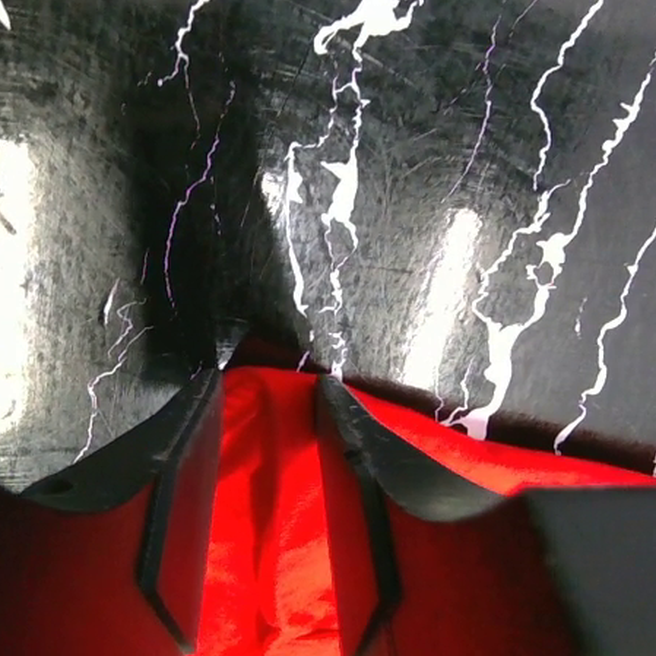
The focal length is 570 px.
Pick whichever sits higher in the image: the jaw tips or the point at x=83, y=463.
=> In the image, the jaw tips appear higher than the point at x=83, y=463.
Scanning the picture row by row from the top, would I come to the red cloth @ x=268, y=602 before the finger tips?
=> No.
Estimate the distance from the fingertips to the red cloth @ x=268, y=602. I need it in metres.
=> 0.072 metres in a straight line.
